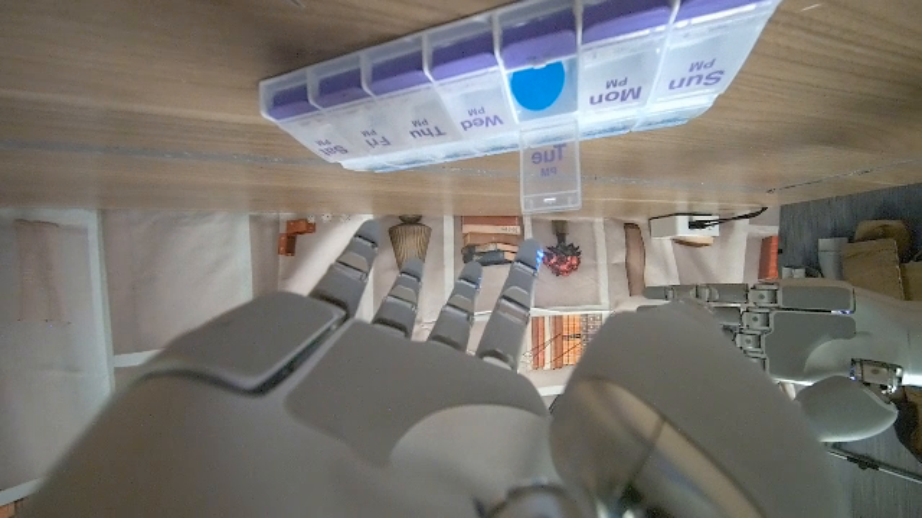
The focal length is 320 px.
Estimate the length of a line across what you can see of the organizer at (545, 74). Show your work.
True size: about 22.7 cm
Edge pixels: (261, 106), (709, 106)
Size in pixels = 709 - 261 = 448 px
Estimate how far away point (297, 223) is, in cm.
52.5
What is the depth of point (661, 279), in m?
0.77
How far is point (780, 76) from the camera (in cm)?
18.7
